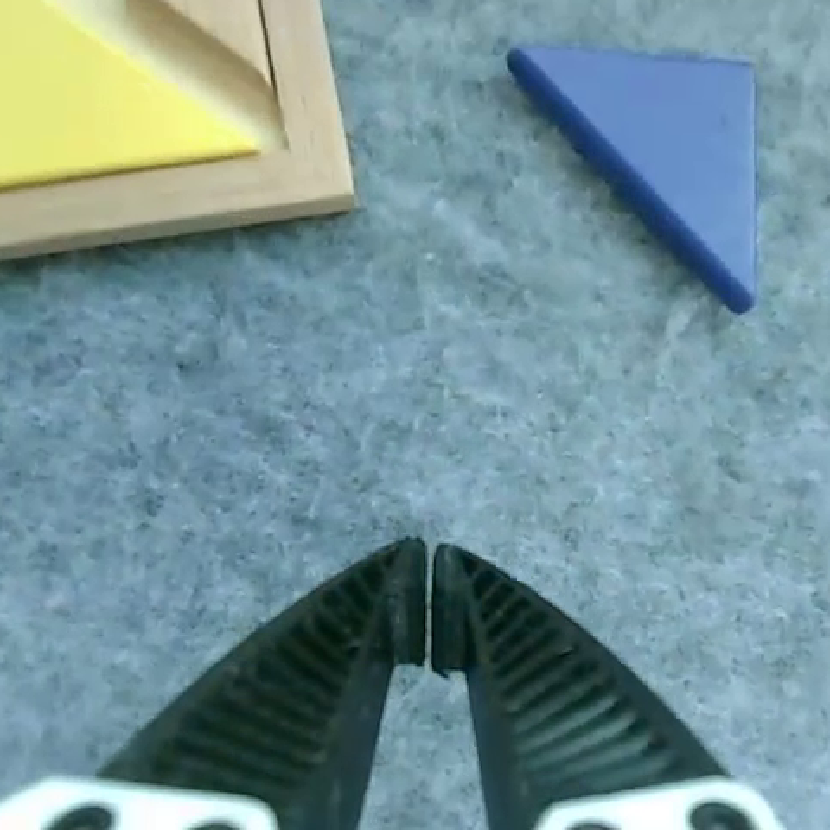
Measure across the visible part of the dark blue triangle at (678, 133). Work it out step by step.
Physical size ≈ 3.9 cm
Opposite edges: (618, 191), (751, 65)
Size in the image = √((751 − 618)² + (191 − 65)²) = 183 px
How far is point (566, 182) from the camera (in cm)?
15.5
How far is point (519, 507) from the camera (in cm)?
15.2
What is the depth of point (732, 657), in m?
0.156
